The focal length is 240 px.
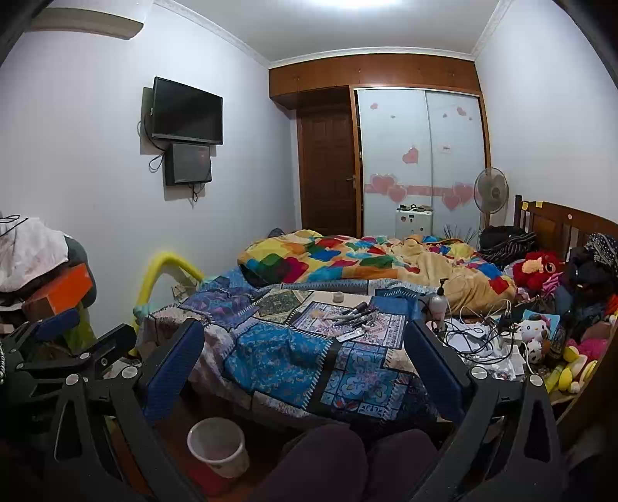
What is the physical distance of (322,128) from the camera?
296.2 centimetres

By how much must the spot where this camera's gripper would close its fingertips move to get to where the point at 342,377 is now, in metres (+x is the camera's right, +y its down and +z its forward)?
(0.097, 0.264, 0.401)

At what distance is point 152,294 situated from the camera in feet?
4.18

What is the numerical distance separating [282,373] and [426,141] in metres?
2.53

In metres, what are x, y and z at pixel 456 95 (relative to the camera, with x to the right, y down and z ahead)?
(1.696, -1.765, 1.760)

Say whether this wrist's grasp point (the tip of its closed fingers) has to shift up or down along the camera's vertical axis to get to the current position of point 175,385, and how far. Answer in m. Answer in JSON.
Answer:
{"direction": "down", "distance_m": 0.023}

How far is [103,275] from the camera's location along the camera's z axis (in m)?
0.95

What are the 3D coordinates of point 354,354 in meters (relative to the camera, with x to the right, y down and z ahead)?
(0.130, 0.245, 0.546)

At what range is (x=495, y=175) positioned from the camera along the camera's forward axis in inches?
58.94

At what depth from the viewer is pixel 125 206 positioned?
1.07 metres

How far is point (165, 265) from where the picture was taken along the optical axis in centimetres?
137.8

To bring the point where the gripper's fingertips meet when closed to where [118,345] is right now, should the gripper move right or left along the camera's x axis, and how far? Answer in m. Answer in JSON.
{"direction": "left", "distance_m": 0.115}

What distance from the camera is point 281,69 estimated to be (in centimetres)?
229.4

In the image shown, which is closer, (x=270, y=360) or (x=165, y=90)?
(x=270, y=360)

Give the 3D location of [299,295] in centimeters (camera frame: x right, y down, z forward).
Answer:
(-0.8, 15.0, 88.7)

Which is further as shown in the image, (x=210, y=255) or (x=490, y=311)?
(x=210, y=255)

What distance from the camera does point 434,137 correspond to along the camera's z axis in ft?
6.64

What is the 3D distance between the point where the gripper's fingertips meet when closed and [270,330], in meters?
0.58

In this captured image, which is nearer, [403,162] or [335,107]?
[403,162]

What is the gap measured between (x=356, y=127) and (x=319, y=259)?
1.81 meters

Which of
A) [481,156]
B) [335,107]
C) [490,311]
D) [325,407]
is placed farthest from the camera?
[335,107]

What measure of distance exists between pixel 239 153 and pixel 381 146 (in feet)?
4.79

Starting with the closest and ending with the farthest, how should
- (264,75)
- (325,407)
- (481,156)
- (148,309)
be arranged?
(325,407) < (148,309) < (481,156) < (264,75)

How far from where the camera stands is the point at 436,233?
2.29m

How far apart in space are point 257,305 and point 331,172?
269.4 cm

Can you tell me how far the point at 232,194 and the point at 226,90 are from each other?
3.322 ft

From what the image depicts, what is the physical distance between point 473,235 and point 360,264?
2.01 meters
